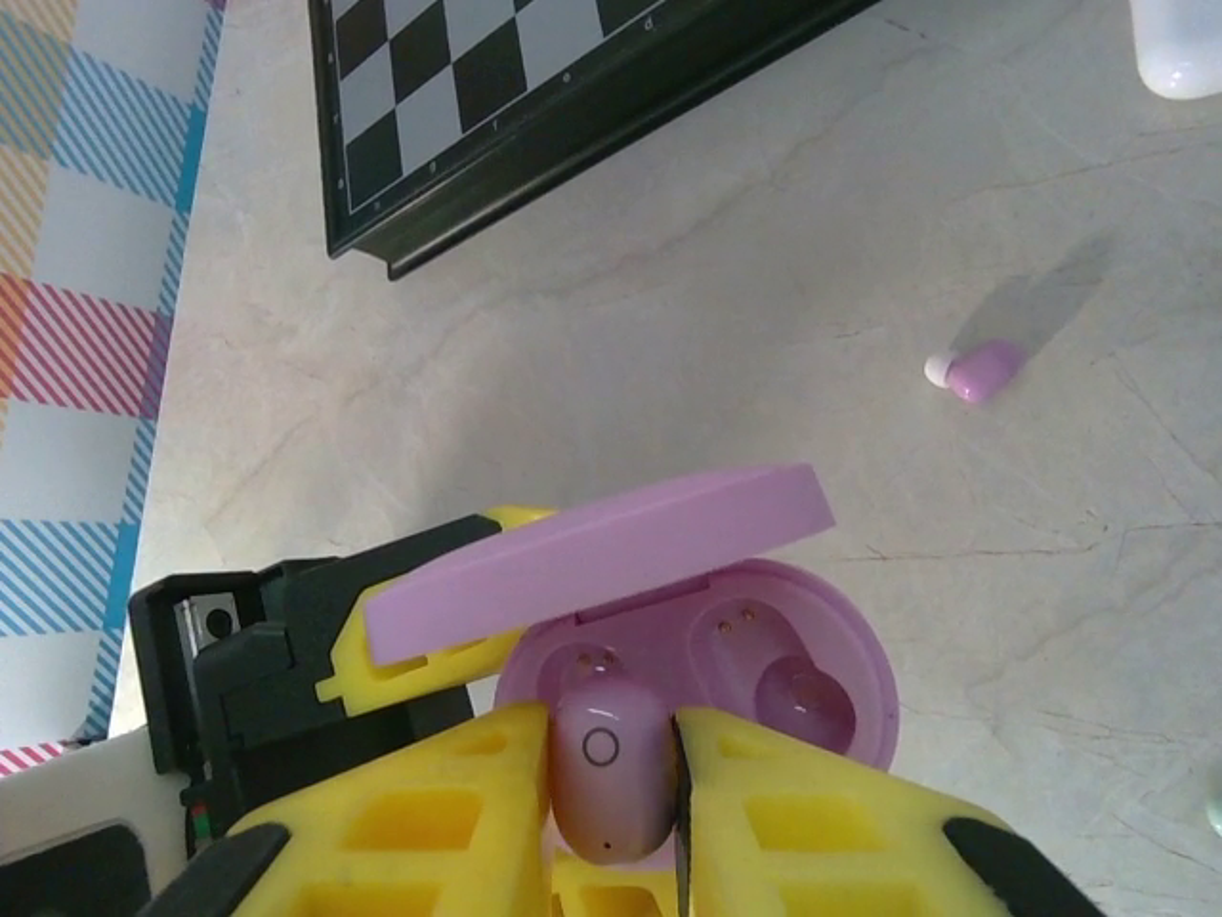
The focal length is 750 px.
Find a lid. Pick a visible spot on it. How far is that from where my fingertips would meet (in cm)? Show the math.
Where the fingertips would meet: at (614, 744), depth ~ 9.3 cm
Lid: at (655, 535), depth ~ 7.5 cm
Ahead = object depth - fingertip depth = 7.5 - 9.3 = -1.8 cm
Right of the fingertips ~ 0.4 cm
Down from the fingertips ~ -2.8 cm
Total distance = sqrt(ahead**2 + right**2 + down**2) = sqrt((-1.8)**2 + 0.4**2 + (-2.8)**2) = 3.4 cm
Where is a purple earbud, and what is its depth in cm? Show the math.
Location: (613, 736)
Opposite edges: (613, 673), (613, 862)
Size in pixels = 862 - 673 = 189 px
Real size ~ 2.1 cm
Distance from the camera = focal length * real size / size in pixels = 750 * 2.1 / 189 = 8.3 cm
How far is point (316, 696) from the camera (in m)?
0.124
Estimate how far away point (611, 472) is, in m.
0.322
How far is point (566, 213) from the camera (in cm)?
35.3
